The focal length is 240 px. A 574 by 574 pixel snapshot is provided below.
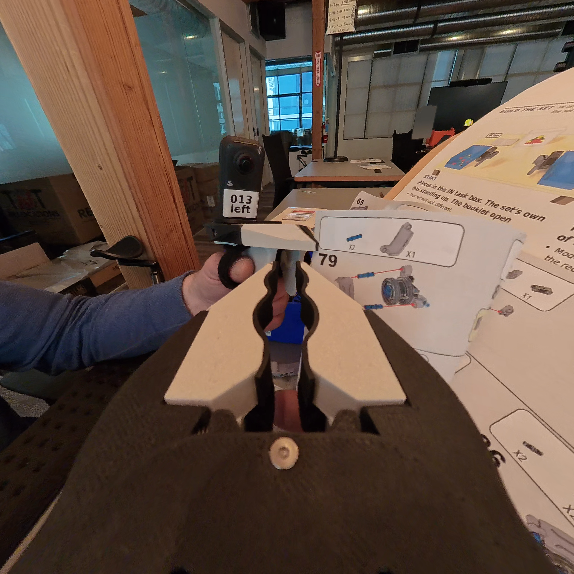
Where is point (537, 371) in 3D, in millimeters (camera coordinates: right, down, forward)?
(113, 38, 109)

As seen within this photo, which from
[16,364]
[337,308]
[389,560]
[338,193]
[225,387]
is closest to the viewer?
[389,560]

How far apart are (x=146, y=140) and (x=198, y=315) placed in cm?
71.5

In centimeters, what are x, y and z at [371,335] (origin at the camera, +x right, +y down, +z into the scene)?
(2.9, 1.7, 8.3)

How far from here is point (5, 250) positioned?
6.565 ft

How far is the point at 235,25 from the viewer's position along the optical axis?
3.650 metres

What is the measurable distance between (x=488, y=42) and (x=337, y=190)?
20.814 feet

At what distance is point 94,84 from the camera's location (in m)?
0.487

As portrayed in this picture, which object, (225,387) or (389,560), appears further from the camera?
(225,387)

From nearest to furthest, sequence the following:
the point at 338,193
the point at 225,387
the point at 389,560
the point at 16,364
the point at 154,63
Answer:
the point at 389,560 → the point at 225,387 → the point at 16,364 → the point at 338,193 → the point at 154,63

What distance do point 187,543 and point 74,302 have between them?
0.464 meters

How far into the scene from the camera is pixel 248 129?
4.598 m

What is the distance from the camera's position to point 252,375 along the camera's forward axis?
0.069 m

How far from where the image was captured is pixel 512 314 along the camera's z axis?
4.96 inches

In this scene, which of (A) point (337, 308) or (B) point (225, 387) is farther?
(A) point (337, 308)

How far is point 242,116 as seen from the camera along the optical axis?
4.357m

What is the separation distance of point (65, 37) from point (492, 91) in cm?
687.2

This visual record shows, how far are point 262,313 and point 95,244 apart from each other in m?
3.035

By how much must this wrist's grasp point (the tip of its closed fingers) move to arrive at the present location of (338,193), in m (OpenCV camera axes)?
(0.333, -0.589, 1.405)

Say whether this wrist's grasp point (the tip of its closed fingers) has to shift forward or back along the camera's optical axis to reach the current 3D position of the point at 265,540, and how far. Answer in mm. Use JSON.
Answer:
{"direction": "back", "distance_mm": 114}

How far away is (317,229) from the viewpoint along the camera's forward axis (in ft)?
0.493

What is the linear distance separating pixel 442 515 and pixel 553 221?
0.174m

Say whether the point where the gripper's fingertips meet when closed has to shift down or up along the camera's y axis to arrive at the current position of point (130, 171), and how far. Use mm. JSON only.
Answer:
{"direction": "up", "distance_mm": 263}

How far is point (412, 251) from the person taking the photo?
0.124 meters

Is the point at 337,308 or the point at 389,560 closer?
the point at 389,560

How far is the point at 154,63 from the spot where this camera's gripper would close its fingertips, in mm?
3786

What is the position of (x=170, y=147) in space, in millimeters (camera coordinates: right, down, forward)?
(-1442, -1719, 2975)
